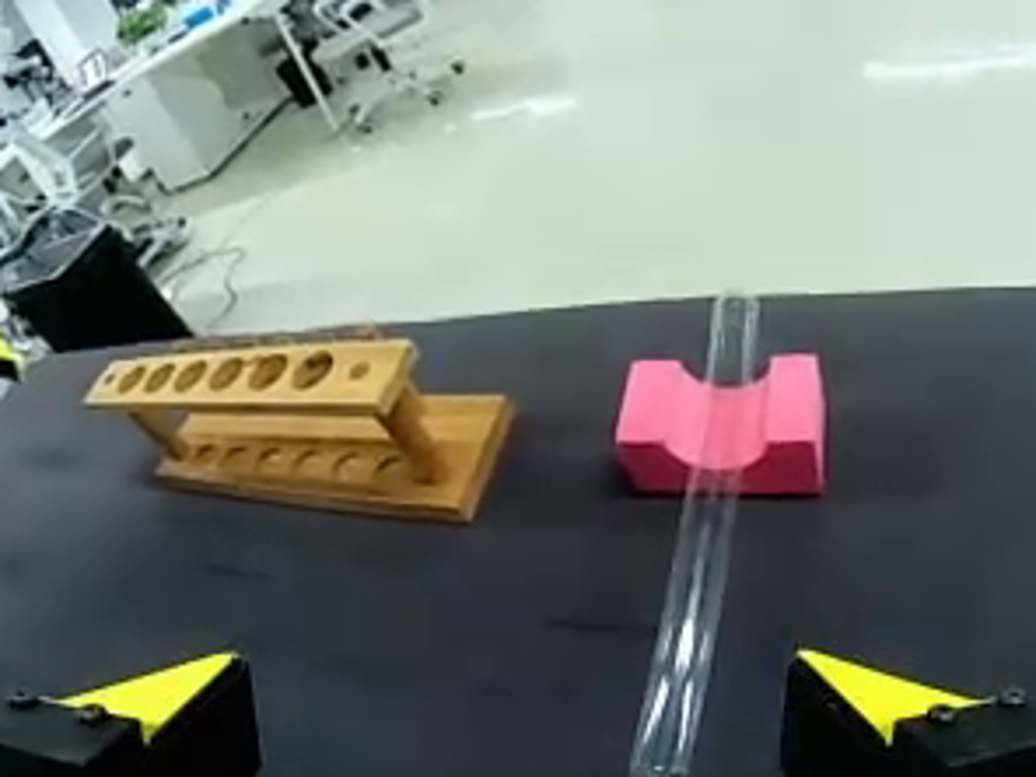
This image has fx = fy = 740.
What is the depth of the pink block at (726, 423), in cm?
28.6
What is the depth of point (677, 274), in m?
1.70
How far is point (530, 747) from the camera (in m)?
0.25
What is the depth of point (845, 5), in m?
2.44
